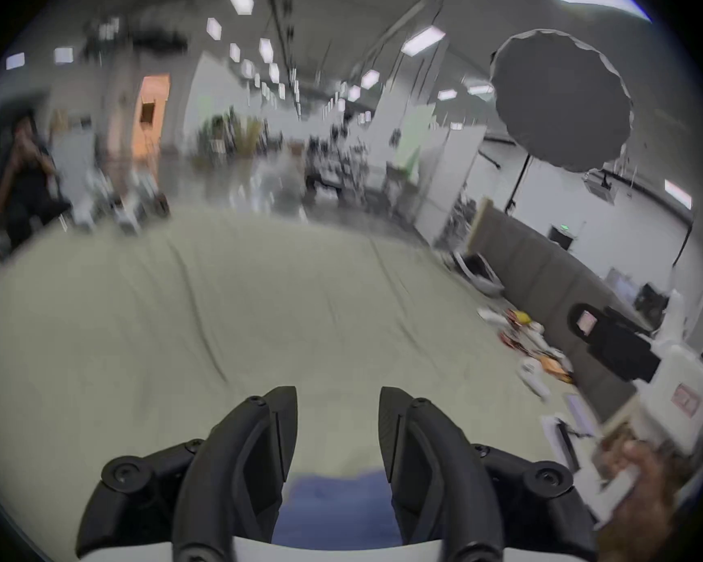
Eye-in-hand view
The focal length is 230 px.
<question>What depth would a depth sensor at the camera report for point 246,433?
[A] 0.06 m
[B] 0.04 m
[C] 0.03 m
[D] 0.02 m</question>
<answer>A</answer>
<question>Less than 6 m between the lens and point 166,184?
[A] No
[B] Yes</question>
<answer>B</answer>
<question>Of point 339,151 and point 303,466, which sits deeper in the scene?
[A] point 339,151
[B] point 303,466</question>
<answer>A</answer>
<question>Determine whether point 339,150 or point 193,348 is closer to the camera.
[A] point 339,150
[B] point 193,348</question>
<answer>B</answer>
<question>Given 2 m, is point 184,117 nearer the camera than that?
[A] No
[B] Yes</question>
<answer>A</answer>
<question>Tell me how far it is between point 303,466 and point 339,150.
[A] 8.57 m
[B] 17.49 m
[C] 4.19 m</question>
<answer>C</answer>
